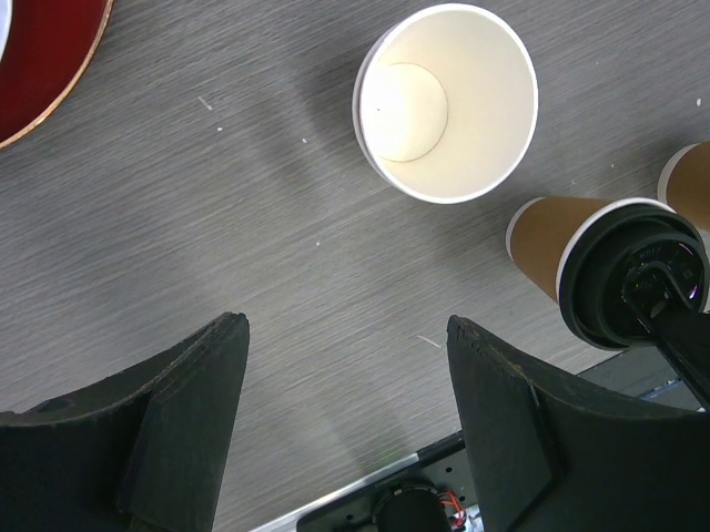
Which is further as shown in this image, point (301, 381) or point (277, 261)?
point (301, 381)

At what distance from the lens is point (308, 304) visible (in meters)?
0.33

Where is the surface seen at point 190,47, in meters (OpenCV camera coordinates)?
(-0.103, -0.138, 0.268)

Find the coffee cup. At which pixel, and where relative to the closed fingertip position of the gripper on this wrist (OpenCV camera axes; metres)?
(544, 238), offset (0.127, -0.038, 0.135)

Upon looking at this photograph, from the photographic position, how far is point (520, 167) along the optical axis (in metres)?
0.33

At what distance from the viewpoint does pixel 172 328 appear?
1.058ft

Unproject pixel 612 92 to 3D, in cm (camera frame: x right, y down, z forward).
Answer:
(19.1, -13.1, 32.1)

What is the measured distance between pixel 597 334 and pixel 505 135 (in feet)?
0.43

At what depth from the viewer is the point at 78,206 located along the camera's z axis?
28.6cm

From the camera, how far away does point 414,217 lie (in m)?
0.33

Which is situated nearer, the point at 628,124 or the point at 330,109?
the point at 330,109

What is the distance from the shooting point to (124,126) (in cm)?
27.6

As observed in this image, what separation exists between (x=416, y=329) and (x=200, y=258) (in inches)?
6.94

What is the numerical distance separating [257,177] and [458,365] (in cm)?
21.4

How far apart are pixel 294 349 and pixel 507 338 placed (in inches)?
7.13

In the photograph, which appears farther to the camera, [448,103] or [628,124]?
[628,124]

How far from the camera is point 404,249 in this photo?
333mm

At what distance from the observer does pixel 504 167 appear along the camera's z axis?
218 mm
